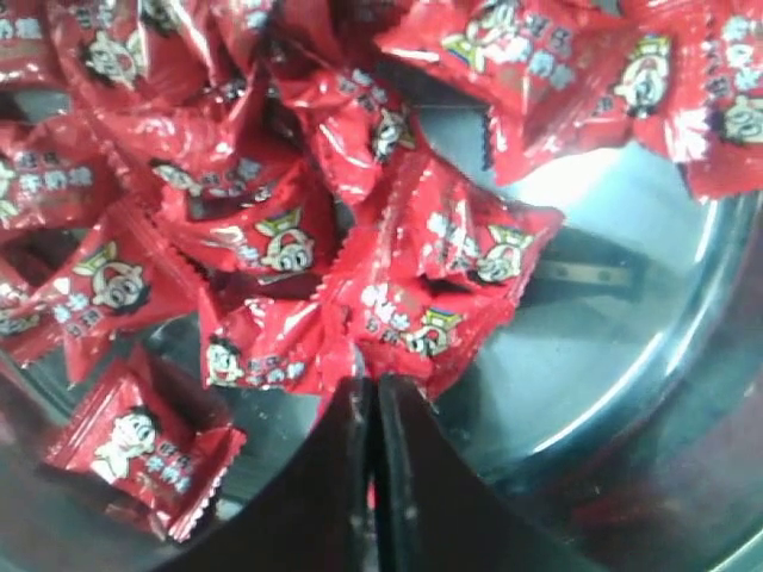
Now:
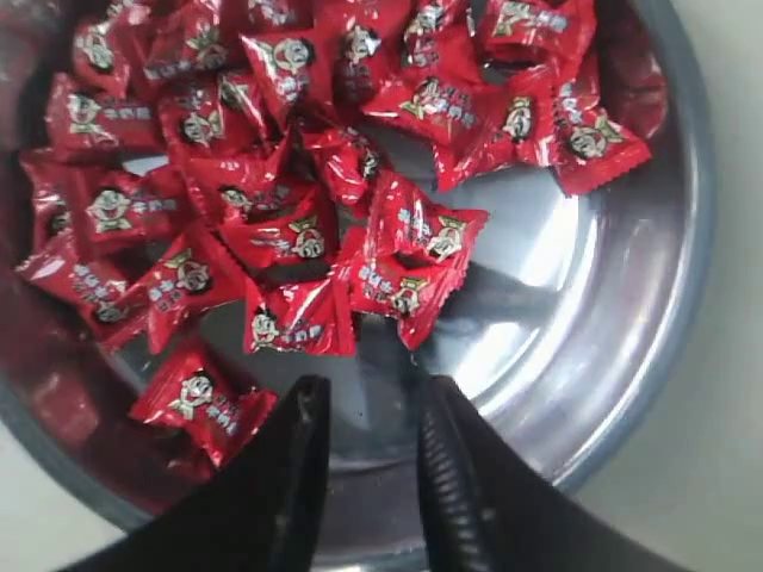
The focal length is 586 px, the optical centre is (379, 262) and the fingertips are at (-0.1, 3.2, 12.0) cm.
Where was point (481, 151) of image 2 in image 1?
[573, 129]
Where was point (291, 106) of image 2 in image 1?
[256, 35]
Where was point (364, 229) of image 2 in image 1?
[373, 237]
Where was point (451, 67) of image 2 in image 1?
out of view
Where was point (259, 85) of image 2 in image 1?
out of view
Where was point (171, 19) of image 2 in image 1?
out of view
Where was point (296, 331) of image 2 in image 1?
[268, 372]
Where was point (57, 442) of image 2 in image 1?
out of view
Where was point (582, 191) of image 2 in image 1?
[724, 192]
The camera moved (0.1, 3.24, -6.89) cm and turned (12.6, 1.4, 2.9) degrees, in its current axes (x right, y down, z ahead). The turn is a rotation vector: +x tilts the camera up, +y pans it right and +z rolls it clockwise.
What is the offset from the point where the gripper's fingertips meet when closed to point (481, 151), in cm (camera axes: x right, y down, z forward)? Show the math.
Same point in image 1: (573, 129)
Lens distortion: small
Without the rotation = (573, 129) rotated by (-12.6, -1.4, -2.9) degrees = (549, 252)
Parallax in y = 252 − 151 = 101 px
Pixels from centre = 252 − 262 = -10 px
Depth = (focal length × move down − pixels from centre × move ahead) ÷ parallax = (586 × 3.24 − (-10) × (-6.89)) ÷ 101 = (1898.64 − 68.9) ÷ 101 = 1829.74 ÷ 101 = 18.1 cm
Right of the camera = (x − centre x) × depth ÷ focal length = (481 − 379) × 18.1 ÷ 586 = 3.2 cm
Down from the camera = (y − centre y) × depth ÷ focal length = (151 − 262) × 18.1 ÷ 586 = -3.4 cm
From the fingertips = (right, down, depth) − fingertips = (3.2, -3.4, 18.1) − (-0.1, 3.2, 12.0) = (3.3, -6.6, 6.1) cm
Would the fingertips close on that exact spot? no
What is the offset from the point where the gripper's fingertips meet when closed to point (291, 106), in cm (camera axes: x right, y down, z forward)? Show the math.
Same point in image 1: (256, 35)
Lens distortion: small
Without the rotation = (256, 35) rotated by (-12.6, -1.4, -2.9) degrees = (241, 179)
Parallax in y = 179 − 106 = 73 px
Pixels from centre = 179 − 262 = -83 px
Depth = (focal length × move down − pixels from centre × move ahead) ÷ parallax = (586 × 3.24 − (-83) × (-6.89)) ÷ 73 = (1898.64 − 571.87) ÷ 73 = 1326.77 ÷ 73 = 18.2 cm
Right of the camera = (x − centre x) × depth ÷ focal length = (291 − 379) × 18.2 ÷ 586 = -2.7 cm
Down from the camera = (y − centre y) × depth ÷ focal length = (106 − 262) × 18.2 ÷ 586 = -4.8 cm
From the fingertips = (right, down, depth) − fingertips = (-2.7, -4.8, 18.2) − (-0.1, 3.2, 12.0) = (-2.6, -8.0, 6.2) cm
Would the fingertips close on that exact spot? no
